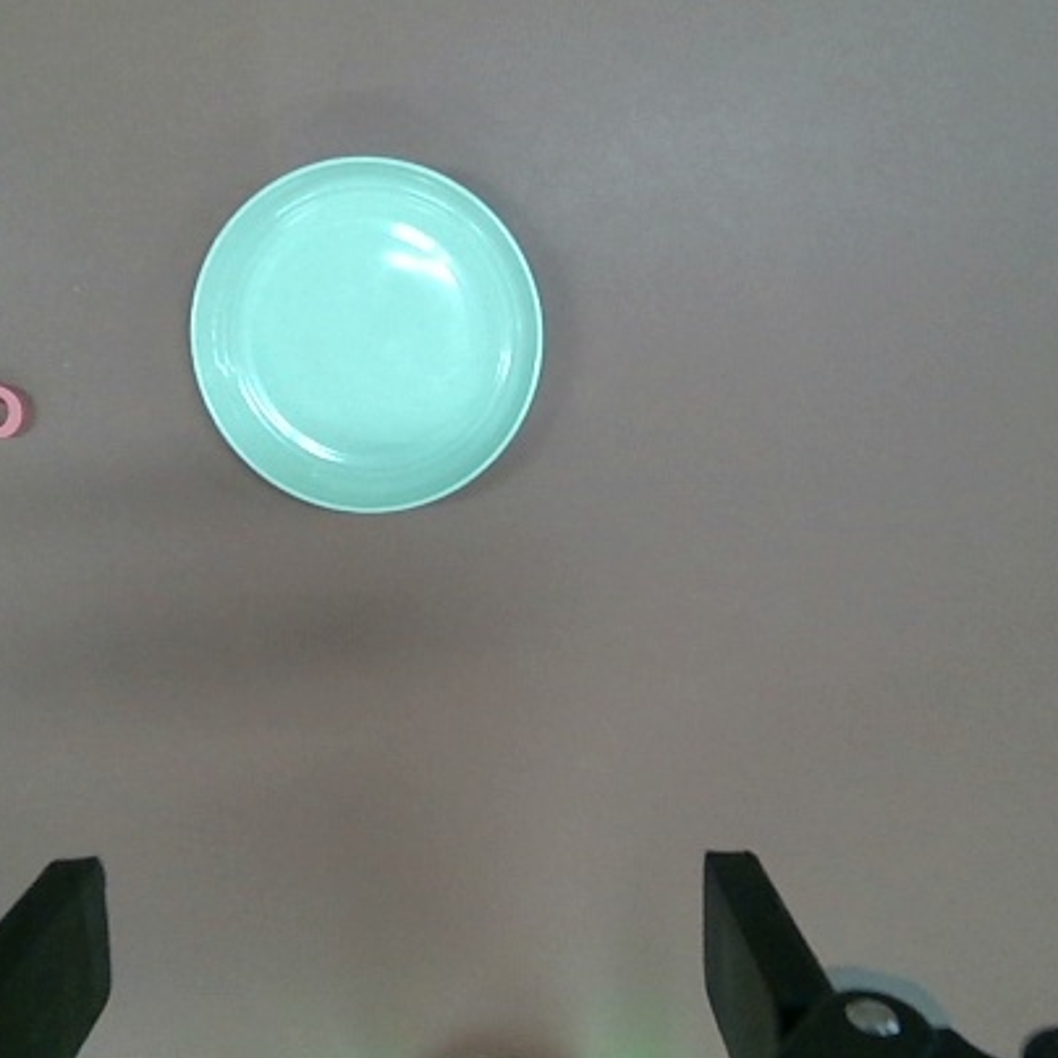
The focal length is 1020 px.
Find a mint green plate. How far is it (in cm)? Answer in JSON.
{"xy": [365, 331], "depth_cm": 59.1}
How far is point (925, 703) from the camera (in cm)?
63.3
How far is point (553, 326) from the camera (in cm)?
59.0
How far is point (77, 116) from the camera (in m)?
0.57
